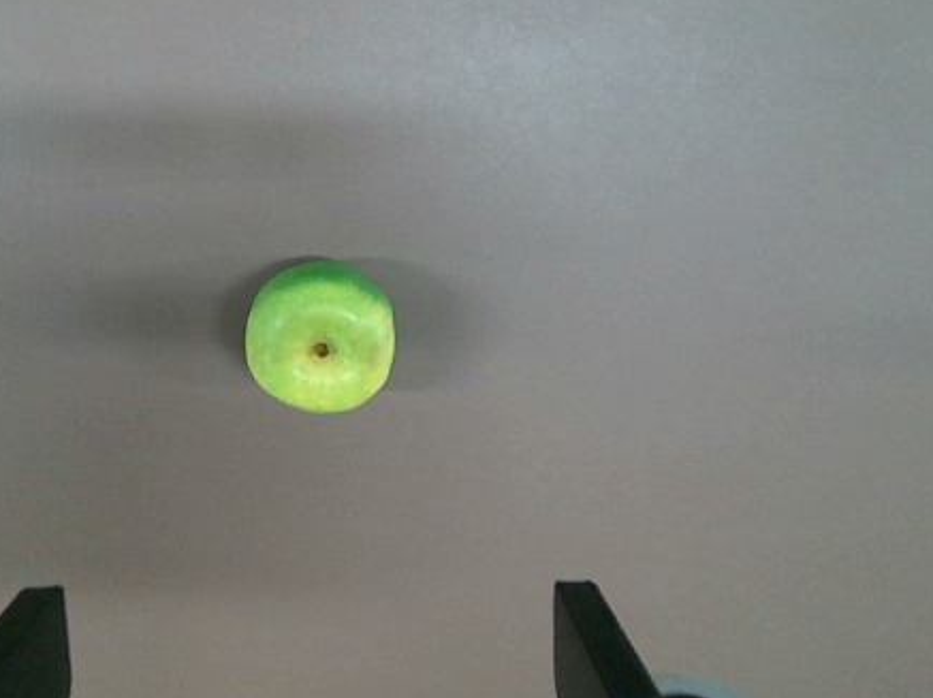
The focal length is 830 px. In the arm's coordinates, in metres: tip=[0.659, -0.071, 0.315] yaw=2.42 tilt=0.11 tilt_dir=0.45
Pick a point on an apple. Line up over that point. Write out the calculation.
Apple: at (321, 321)
Going straight down, the gripper lands at: (360, 305)
Gap right in the image ≈ -0.020 m
Gap up in the image ≈ -0.007 m
Image right, in the arm's axes = (cos(yaw), sin(yaw)) = (cos(2.42), sin(2.42)) = (-0.751, 0.661)
Image up, in the arm's axes = (-sin(yaw), cos(yaw)) = (-0.661, -0.751)
Move = gap right × image right + gap up × image up = -0.020 × (-0.751, 0.661) + (-0.007) × (-0.661, -0.751) = (0.020, -0.008) m
New position = tip + move = (0.659, -0.071) + (0.020, -0.008) = (0.679, -0.079) m
Length of the move = √(0.020² + (-0.008)²) = 0.022 m
Already lined up (within 0.02 m)? 0.022 ≥ 0.02, so no
